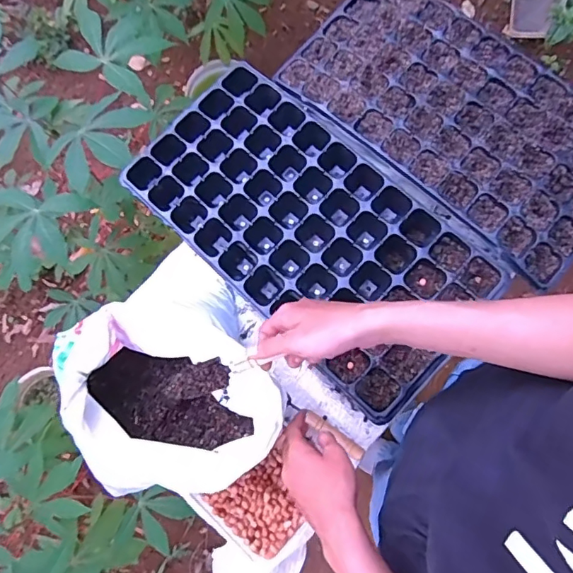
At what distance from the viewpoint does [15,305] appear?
1449 mm

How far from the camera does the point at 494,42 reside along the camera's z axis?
0.76 meters

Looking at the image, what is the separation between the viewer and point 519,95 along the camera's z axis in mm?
738

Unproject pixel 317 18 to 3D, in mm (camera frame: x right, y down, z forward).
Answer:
(102, -868, 1610)

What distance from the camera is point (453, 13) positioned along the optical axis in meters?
0.77

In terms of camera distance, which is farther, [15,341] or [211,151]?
[15,341]

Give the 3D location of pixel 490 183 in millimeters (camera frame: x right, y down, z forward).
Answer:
(291, -147, 710)

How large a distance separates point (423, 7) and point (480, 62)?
0.13 m

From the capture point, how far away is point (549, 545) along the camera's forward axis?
1.013 feet

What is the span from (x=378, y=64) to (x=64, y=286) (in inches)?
42.60

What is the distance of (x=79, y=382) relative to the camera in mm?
553

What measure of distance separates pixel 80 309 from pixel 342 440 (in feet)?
2.49

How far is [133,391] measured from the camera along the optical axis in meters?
0.64

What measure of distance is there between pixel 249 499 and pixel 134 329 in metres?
0.26

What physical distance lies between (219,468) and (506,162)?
568mm

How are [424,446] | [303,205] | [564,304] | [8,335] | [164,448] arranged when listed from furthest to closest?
[8,335] > [303,205] > [164,448] > [424,446] > [564,304]

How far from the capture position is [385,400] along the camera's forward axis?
649 millimetres

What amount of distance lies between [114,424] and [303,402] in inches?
9.85

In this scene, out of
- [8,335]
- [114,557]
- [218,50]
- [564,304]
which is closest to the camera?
[564,304]

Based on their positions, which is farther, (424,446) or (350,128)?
(350,128)

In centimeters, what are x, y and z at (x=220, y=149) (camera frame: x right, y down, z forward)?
(-10.2, -21.1, 76.7)

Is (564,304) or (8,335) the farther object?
(8,335)

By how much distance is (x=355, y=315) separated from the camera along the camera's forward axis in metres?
0.46
